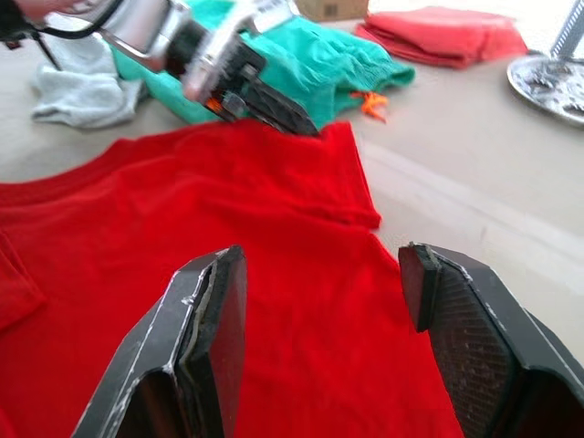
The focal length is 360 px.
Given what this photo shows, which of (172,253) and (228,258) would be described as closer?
(228,258)

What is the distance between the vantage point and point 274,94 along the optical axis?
1.018 ft

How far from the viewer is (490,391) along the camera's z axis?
0.206 feet

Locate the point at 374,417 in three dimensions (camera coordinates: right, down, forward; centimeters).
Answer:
(3.9, 9.4, 16.6)

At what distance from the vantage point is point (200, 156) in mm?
302

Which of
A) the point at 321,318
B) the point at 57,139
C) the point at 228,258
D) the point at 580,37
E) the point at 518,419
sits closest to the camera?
the point at 518,419

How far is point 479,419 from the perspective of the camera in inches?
2.61

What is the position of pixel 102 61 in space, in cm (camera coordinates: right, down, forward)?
(-22.0, -18.2, 41.1)

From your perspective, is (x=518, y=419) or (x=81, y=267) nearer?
(x=518, y=419)

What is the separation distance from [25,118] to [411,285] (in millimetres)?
429

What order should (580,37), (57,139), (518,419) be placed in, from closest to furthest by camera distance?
(518,419)
(57,139)
(580,37)

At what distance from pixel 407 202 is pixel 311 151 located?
90 mm

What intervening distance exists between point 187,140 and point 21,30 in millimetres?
135

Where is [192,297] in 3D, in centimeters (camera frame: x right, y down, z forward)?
(-1.9, 1.6, 7.0)

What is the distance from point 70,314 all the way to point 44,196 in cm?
12.3

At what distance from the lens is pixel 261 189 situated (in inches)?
10.98

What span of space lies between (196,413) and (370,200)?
231mm

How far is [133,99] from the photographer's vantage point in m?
0.36

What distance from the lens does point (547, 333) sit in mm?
62

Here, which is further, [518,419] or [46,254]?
[46,254]

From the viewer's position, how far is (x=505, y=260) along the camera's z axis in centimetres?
24.1

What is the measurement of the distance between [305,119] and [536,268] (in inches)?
8.35

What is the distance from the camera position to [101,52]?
1.372ft
